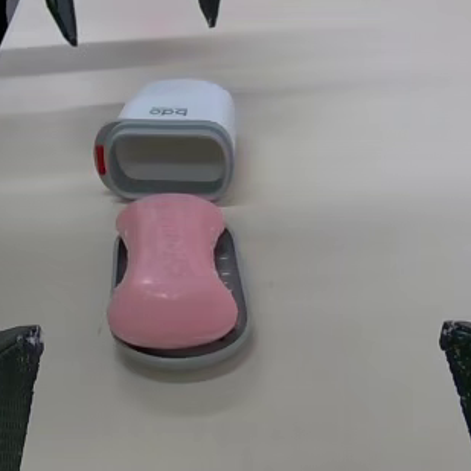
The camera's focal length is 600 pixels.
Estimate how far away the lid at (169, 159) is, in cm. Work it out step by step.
Real span ~ 6.9 cm
Endpoints: (94, 158), (232, 160)
Span in pixels = sqrt((232 - 94)**2 + (160 - 158)**2) = 138 px
Distance from the camera = focal length * real span / span in pixels = 600 * 6.9 / 138 = 30.0 cm
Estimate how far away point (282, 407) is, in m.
0.19
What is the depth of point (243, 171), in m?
0.33
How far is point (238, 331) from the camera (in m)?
0.22
